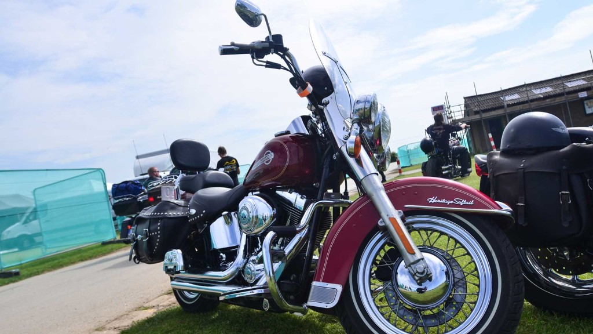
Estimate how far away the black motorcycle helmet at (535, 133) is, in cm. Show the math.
Edge pixels: (501, 137), (569, 133)
Real span ≈ 36.7 cm
Span in pixels = √((569 - 501)² + (137 - 133)²) = 68 px
Focal length ≈ 430 px
Depth = focal length · real span / span in pixels = 430 · 36.7 / 68 = 232.1 cm
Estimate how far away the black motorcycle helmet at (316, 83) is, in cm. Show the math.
Edge pixels: (310, 67), (328, 96)
Real span ≈ 20.4 cm
Span in pixels = √((328 - 310)² + (96 - 67)²) = 34 px
Depth = focal length · real span / span in pixels = 430 · 20.4 / 34 = 258.0 cm
